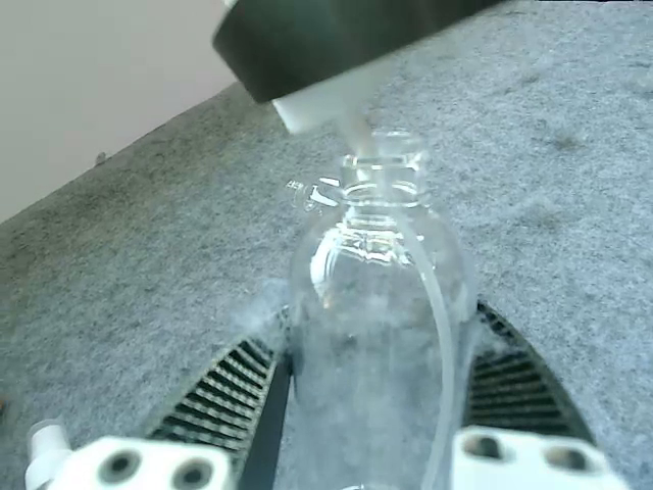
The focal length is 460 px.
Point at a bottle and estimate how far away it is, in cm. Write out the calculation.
Location: (363, 332)
Endpoints: (291, 310), (474, 310)
Size in pixels = 474 − 291 = 183 px
Actual size ≈ 5.0 cm
Distance from the camera = focal length × actual size / size in pixels = 460 × 5.0 / 183 = 12.6 cm
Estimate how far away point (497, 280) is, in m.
0.250
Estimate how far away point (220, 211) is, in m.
0.352
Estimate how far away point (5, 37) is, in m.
0.369
